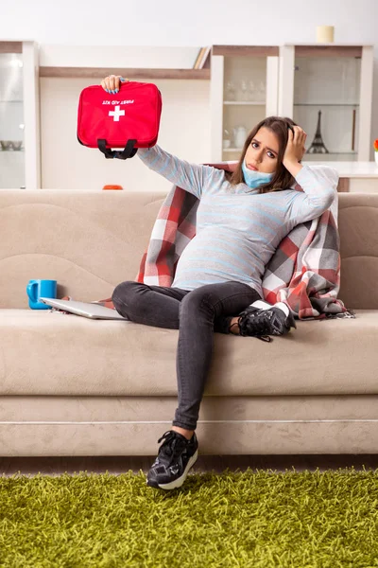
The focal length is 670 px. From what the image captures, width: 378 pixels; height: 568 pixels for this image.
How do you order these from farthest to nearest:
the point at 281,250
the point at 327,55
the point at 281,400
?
the point at 327,55 > the point at 281,250 > the point at 281,400

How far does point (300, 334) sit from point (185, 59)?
3742 millimetres

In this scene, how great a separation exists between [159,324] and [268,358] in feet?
0.93

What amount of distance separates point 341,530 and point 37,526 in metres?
0.61

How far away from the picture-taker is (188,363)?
1.55 meters

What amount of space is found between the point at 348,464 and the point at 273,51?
3651 mm

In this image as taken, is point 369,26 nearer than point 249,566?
No

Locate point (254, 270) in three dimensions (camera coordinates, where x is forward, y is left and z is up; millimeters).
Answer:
(1966, -194, 40)

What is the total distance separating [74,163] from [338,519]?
4101mm

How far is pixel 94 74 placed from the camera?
16.1 ft

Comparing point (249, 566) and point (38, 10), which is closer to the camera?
point (249, 566)

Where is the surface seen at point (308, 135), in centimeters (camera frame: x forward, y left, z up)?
(486, -87, 108)

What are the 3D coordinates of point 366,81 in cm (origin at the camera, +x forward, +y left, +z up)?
(481, -128, 145)

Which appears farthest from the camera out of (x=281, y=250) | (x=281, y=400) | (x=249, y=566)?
(x=281, y=250)

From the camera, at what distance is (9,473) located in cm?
169

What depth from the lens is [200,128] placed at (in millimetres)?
5090

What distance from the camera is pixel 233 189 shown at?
2.10 m

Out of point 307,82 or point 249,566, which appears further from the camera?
point 307,82

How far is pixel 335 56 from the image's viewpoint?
4777mm

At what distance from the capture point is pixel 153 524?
4.44ft

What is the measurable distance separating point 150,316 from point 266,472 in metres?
0.48

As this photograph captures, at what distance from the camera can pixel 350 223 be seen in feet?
7.39

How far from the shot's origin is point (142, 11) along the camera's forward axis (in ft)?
16.4
